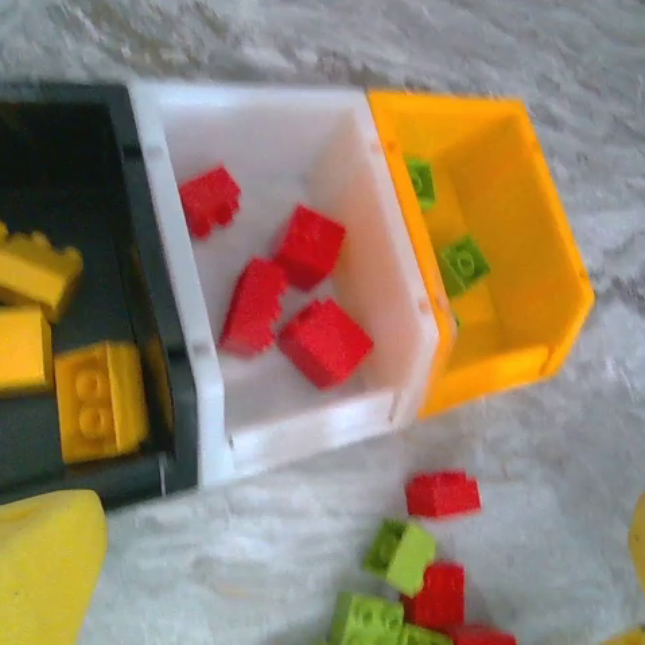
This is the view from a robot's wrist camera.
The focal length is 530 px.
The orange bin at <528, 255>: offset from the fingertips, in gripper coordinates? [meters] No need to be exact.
right by 0.11, down by 0.04, forward by 0.27

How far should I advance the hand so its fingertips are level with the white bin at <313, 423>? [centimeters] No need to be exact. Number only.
15

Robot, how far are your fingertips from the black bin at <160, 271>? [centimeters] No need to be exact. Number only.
16

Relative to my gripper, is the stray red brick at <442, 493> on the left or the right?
right

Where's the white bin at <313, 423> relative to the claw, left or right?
left

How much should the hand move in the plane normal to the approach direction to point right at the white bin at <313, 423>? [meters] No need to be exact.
left by 0.03, down by 0.09

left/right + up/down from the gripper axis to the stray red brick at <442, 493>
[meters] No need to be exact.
right by 0.04, down by 0.14

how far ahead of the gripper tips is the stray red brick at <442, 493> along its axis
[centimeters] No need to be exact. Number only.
16

